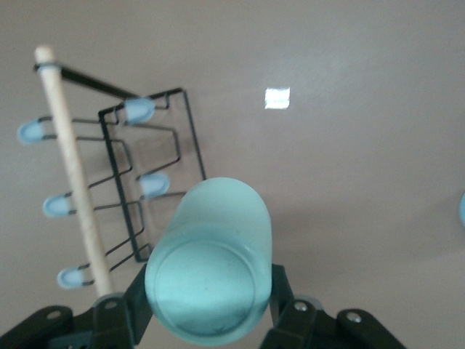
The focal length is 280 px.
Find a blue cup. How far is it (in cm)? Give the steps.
Location: (208, 272)
Edge pixels: (148, 261), (270, 261)
Apparent size = 270 − 148 = 122 px
Real size ≈ 5.2 cm
Depth = focal length × real size / apparent size = 280 × 5.2 / 122 = 11.9 cm
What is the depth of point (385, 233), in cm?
36.5
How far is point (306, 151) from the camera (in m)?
0.370
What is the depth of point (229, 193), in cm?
16.3
